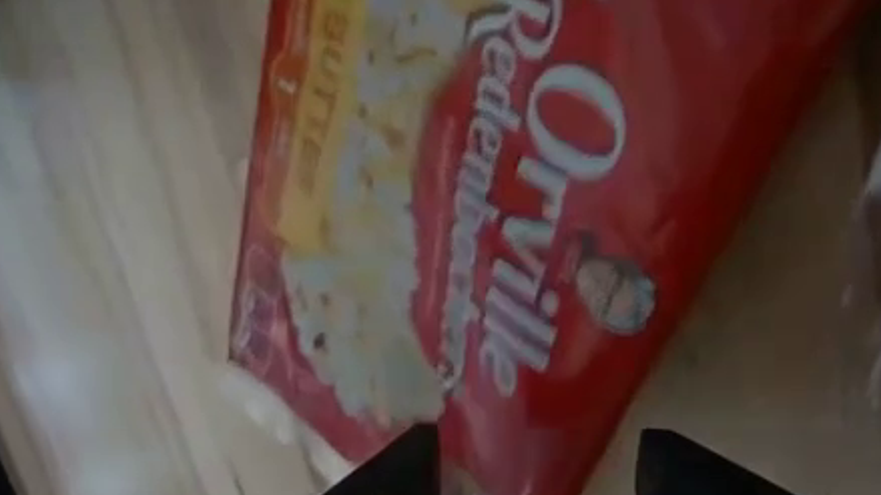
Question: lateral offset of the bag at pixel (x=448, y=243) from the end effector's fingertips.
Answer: left 0.017 m

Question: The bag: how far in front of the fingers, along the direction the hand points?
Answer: 0.010 m

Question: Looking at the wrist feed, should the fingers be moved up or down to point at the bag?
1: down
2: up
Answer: 2

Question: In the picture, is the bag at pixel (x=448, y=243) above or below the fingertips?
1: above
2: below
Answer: 1

